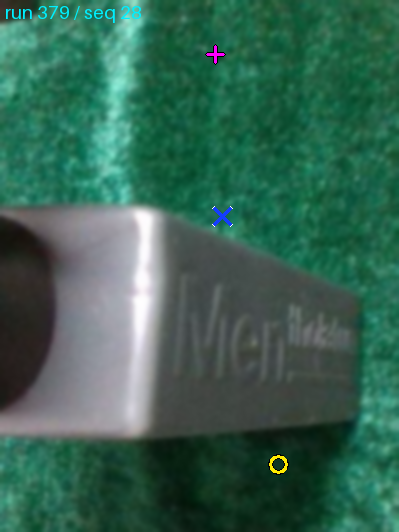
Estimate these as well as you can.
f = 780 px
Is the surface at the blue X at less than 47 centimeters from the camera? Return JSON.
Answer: {"value": true}
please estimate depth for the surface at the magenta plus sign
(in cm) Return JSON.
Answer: {"value_cm": 22.8}
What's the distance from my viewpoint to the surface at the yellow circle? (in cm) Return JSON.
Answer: {"value_cm": 20.1}
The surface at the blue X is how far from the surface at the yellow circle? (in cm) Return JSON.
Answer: {"value_cm": 6.9}
